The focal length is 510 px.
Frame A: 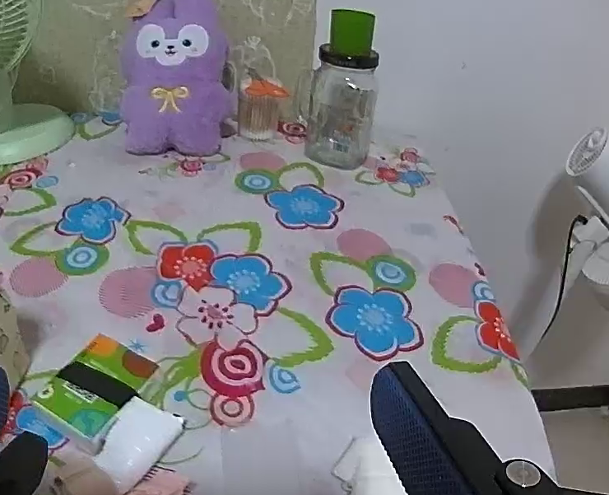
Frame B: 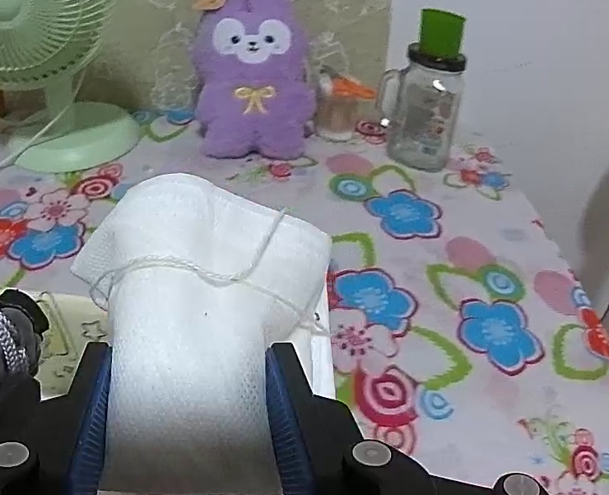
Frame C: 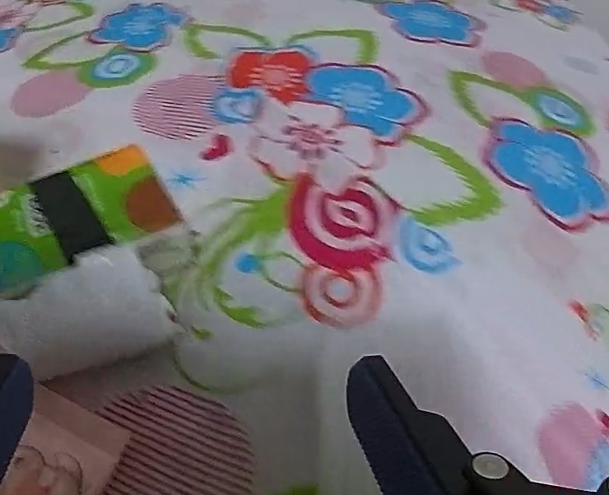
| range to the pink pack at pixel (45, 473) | 123 mm |
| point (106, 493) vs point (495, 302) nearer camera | point (106, 493) |
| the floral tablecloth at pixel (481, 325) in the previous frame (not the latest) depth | 407 mm |
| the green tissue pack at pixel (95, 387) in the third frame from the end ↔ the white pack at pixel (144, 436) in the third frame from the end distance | 45 mm |
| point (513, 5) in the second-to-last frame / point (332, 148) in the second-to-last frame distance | 350 mm |
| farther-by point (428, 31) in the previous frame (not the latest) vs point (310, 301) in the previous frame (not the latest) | 384 mm |
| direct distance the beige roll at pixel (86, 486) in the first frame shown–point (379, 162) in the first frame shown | 527 mm |
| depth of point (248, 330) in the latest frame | 172 mm |
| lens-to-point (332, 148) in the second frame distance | 627 mm |
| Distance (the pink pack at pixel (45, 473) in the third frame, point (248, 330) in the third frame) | 82 mm |
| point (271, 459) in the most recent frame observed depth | 143 mm |
